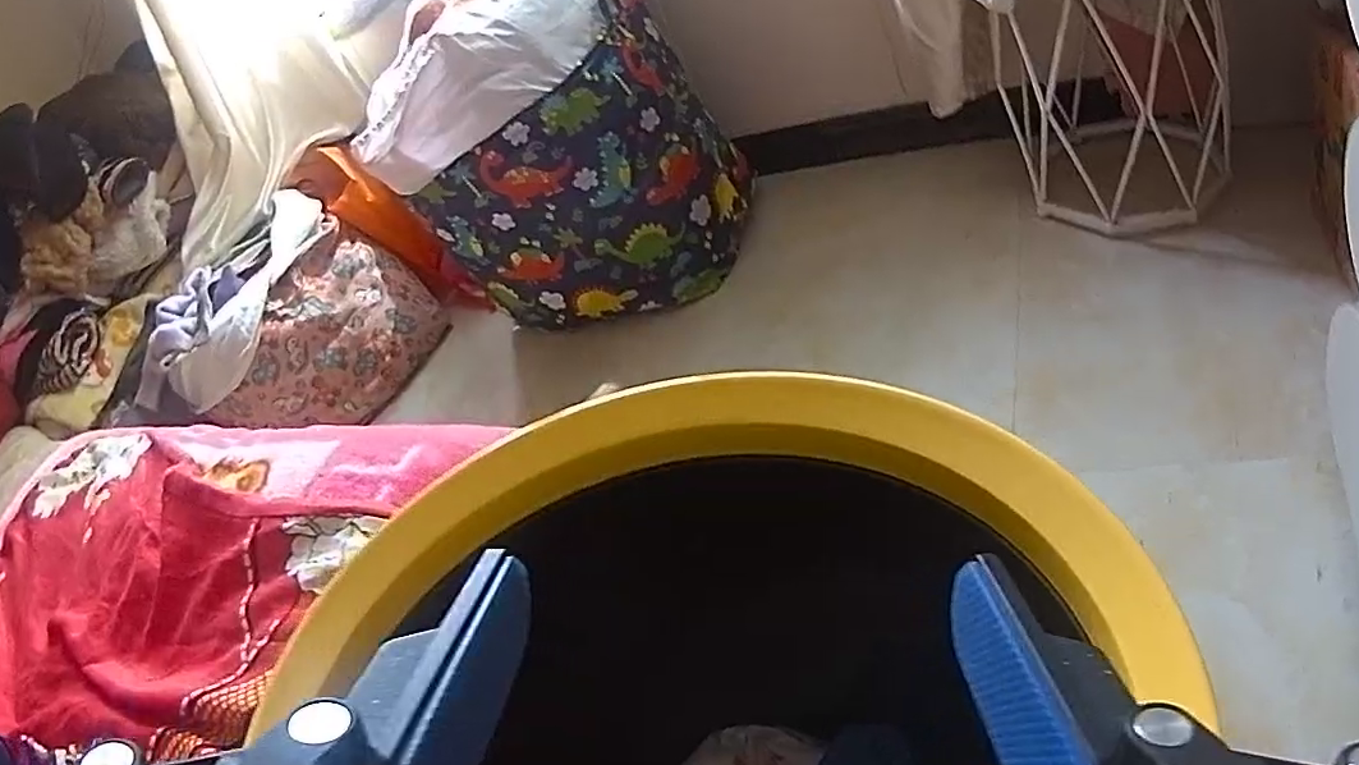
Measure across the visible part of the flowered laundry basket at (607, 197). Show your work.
Actual size ≈ 49.1 cm
Opposite edges: (504, 308), (694, 98)
Apparent size = sqrt((694 - 504)^2 + (308 - 98)^2) = 283 px
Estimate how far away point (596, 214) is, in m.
1.16
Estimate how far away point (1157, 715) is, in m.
0.07
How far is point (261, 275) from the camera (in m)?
1.27
